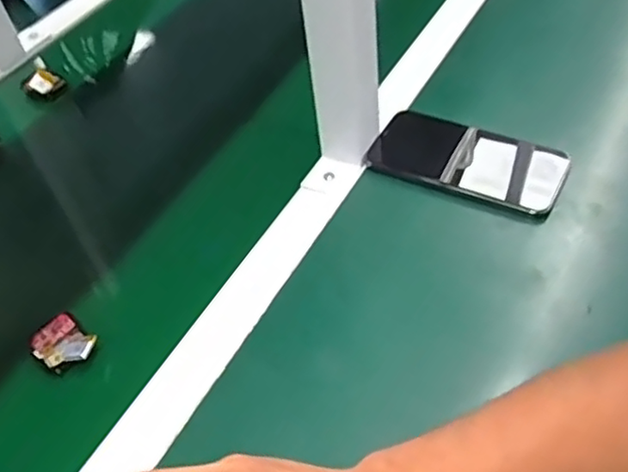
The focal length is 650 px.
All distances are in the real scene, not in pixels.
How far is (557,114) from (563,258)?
232 mm

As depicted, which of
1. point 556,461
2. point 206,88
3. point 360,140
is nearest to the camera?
point 556,461

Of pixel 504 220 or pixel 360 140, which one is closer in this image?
pixel 504 220

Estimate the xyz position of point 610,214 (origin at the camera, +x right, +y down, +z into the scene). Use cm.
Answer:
(23.0, -1.6, 49.5)

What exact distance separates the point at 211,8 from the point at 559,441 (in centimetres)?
82.1

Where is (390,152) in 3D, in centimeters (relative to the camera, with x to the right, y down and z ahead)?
(6.4, -6.9, 54.1)

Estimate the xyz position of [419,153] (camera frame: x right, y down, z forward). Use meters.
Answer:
(0.088, -0.068, 0.538)

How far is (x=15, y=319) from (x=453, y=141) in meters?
0.63

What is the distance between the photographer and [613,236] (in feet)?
1.60

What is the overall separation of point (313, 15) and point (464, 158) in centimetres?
74.5

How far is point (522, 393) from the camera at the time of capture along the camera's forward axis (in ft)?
1.11

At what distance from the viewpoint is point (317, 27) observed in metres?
0.48

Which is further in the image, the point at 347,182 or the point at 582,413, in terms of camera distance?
the point at 347,182

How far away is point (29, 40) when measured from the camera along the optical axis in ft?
2.54

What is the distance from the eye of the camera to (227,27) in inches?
36.79

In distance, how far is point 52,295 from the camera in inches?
34.70

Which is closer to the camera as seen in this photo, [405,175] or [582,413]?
[582,413]

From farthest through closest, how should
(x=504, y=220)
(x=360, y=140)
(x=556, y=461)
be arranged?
1. (x=360, y=140)
2. (x=504, y=220)
3. (x=556, y=461)

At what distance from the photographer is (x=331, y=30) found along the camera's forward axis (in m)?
0.48

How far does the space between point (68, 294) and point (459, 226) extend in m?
0.60

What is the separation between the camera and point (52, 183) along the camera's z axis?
0.85m

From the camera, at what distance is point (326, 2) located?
0.47m

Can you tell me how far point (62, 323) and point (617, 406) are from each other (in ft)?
1.21
